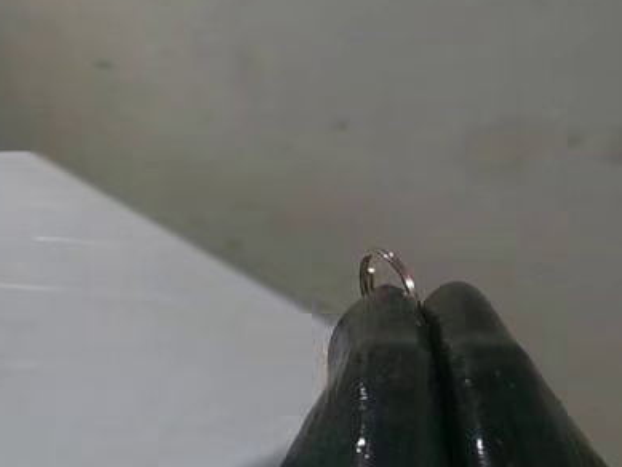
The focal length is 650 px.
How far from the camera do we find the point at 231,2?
804mm

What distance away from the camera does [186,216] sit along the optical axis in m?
0.901

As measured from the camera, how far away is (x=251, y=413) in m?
0.354

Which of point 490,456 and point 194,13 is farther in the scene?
point 194,13

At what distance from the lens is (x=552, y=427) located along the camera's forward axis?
0.203 ft

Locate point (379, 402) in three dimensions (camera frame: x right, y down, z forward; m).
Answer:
(0.007, 0.017, 0.064)

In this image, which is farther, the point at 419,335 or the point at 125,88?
the point at 125,88

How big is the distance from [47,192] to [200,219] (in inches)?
7.30

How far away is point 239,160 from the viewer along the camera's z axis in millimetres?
820

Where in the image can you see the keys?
[389, 271]

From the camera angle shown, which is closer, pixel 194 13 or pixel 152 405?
pixel 152 405

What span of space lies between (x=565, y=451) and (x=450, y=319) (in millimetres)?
25

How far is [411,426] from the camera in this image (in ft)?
0.204

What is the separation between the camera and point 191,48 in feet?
2.777

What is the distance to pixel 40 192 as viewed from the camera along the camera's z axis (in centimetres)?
82.5

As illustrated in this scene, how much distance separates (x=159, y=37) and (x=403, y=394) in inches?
35.01

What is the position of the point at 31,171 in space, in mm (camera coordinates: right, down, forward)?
(-355, -77, 868)

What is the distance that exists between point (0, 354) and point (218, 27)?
52.7 centimetres
